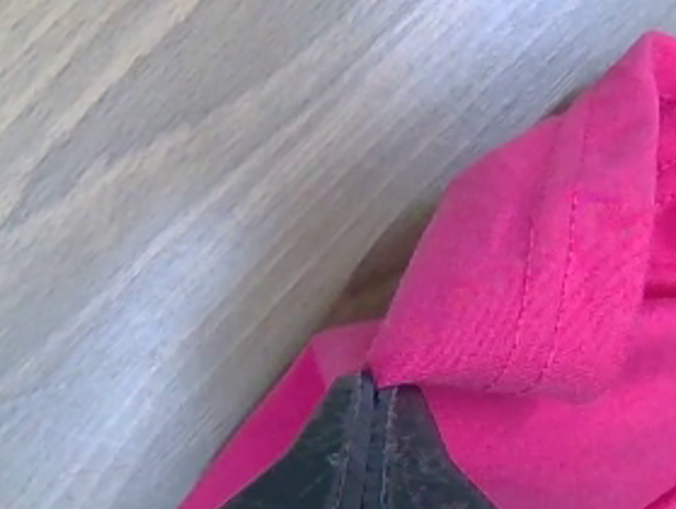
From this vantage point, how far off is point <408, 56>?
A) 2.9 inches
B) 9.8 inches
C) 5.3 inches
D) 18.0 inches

B

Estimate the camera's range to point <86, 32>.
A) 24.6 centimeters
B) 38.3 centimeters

A

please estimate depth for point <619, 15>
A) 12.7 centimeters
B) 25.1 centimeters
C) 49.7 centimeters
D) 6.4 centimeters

B

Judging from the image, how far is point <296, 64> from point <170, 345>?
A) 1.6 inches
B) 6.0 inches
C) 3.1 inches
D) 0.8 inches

C

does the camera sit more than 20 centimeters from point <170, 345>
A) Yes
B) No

A

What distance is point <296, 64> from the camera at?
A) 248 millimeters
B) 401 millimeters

A

